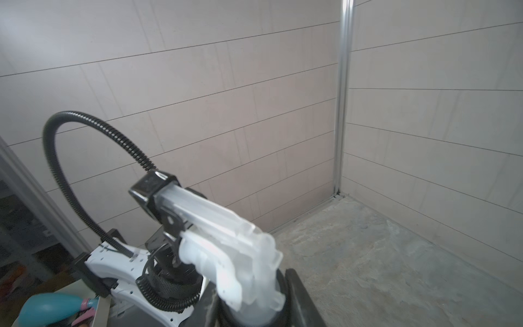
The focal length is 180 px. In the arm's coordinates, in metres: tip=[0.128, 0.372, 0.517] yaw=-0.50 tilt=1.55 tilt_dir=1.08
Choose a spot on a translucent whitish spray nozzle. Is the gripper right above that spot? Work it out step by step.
Translucent whitish spray nozzle: at (226, 240)
Spot straight below the gripper: (254, 278)
Gap right in the picture ≈ -0.009 m
Gap up in the picture ≈ 0.003 m
Picture right, in the arm's axes = (cos(yaw), sin(yaw)) = (cos(-0.50), sin(-0.50)) = (0.878, -0.479)
Picture up, in the arm's axes = (-sin(yaw), cos(yaw)) = (0.479, 0.878)
Move = gap right × picture right + gap up × picture up = -0.009 × (0.878, -0.479) + 0.003 × (0.479, 0.878) = (-0.006, 0.007) m
Goal = tip + move = (0.128, 0.372) + (-0.006, 0.007) = (0.122, 0.379) m
Length of the move = √((-0.006)² + 0.007²) = 0.009 m
Lined up (within 0.02 m)? 0.009 < 0.02, so yes
